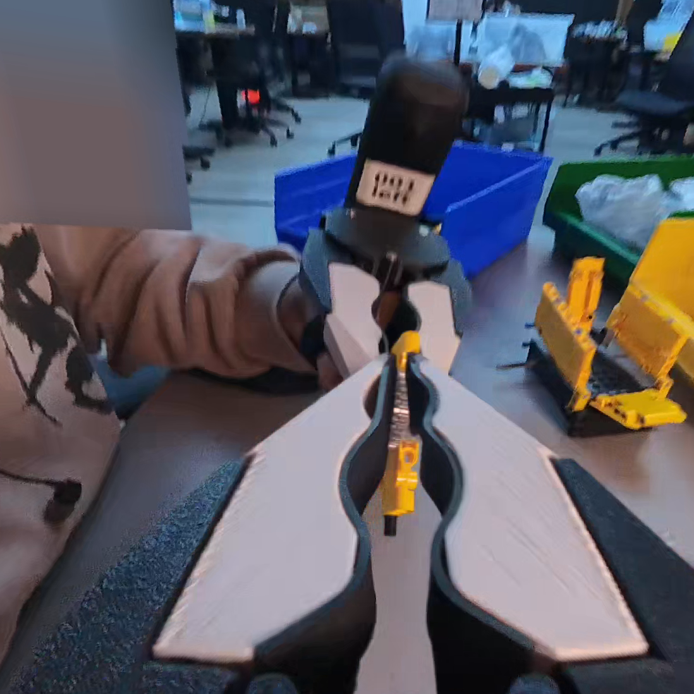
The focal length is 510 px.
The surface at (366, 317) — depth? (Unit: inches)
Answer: 9.4 inches.
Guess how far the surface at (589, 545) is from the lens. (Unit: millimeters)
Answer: 71 millimeters.
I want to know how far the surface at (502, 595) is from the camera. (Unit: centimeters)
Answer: 6.5 centimeters.
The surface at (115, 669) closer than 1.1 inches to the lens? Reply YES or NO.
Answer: NO.
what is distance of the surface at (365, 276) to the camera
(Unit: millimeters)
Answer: 264 millimeters.
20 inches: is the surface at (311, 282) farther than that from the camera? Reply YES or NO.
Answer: NO.
